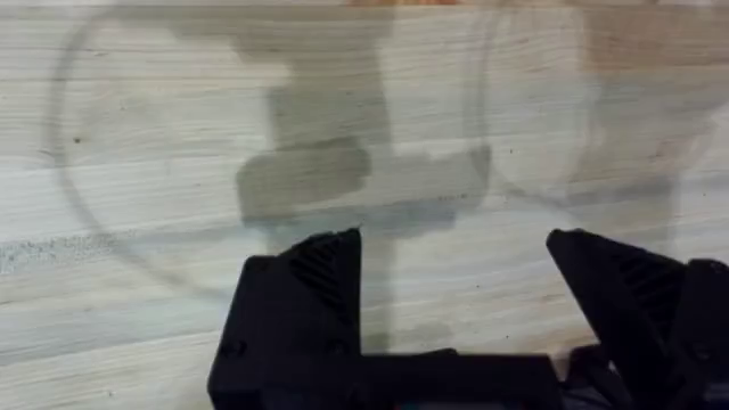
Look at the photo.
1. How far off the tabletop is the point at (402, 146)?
Measured up from the tabletop, the point at (402, 146) is at 0.0 inches.
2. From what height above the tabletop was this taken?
The camera is 11.4 inches above the tabletop.
